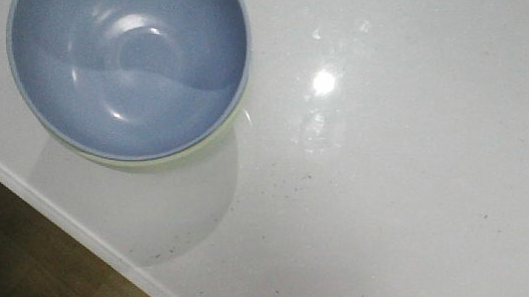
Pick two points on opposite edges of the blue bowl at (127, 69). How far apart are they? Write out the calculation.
True size ≈ 12.7 cm
Edge pixels: (14, 75), (245, 75)
Apparent size = 245 − 14 = 231 px
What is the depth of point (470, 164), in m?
0.337
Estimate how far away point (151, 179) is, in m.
0.332
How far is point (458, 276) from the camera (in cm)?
31.4
